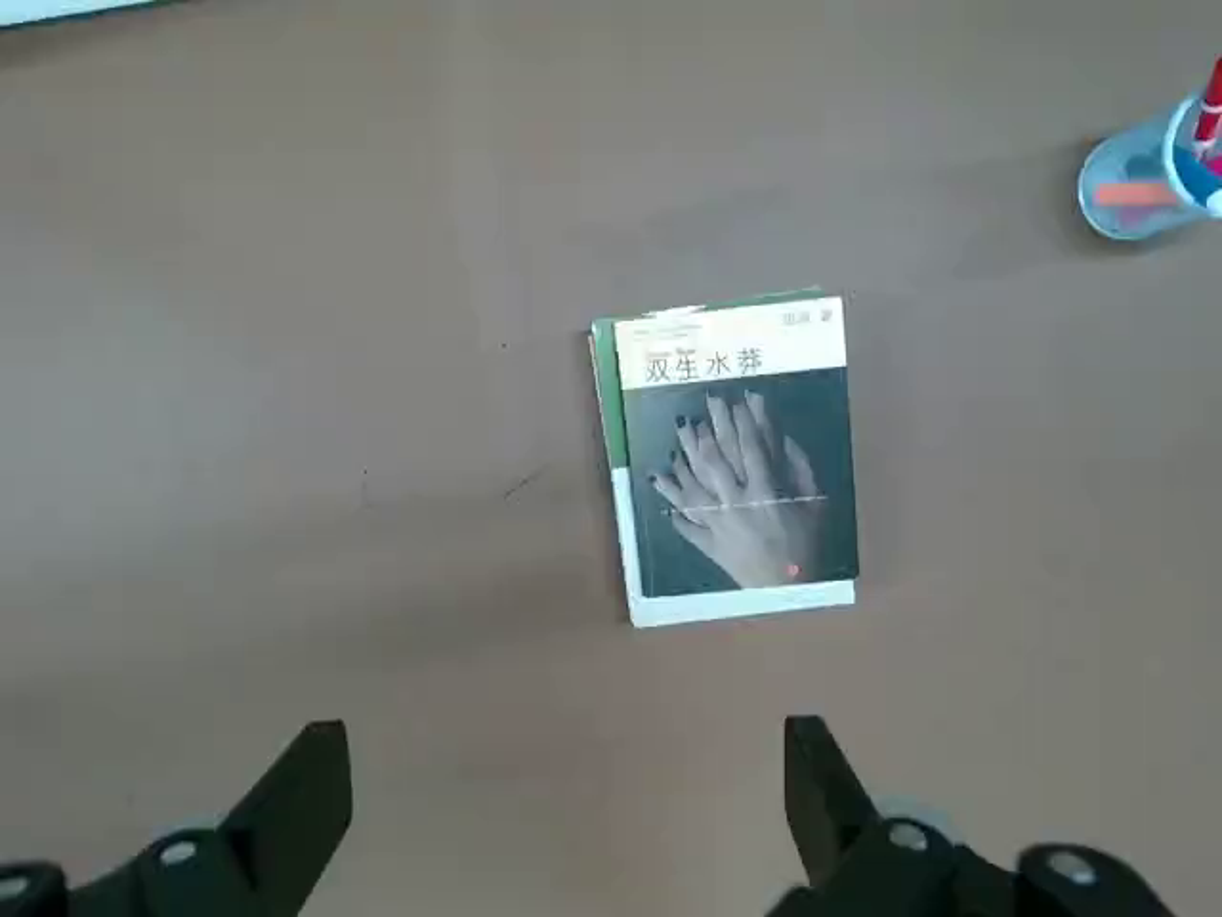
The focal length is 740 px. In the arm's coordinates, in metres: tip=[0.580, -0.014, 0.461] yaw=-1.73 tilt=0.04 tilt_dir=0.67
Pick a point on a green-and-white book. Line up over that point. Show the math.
Green-and-white book: pixel (613, 426)
Where the gripper would land: (620, 485)
Gap right in the image ~ -0.004 m
Gap up in the image ~ 0.045 m
Image right, in the arm's axes = (cos(yaw), sin(yaw)) = (cos(-1.73), sin(-1.73)) = (-0.159, -0.987)
Image up, in the arm's axes = (-sin(yaw), cos(yaw)) = (0.987, -0.159)
Move = gap right * image right + gap up * image up = -0.004 * (-0.159, -0.987) + 0.045 * (0.987, -0.159) = (0.045, -0.003) m
New position = tip + move = (0.580, -0.014) + (0.045, -0.003) = (0.625, -0.017) m
Length of the move = sqrt(0.045**2 + (-0.003)**2) = 0.045 m
Lined up before moving (within 0.02 m)? 0.045 >= 0.02, so no
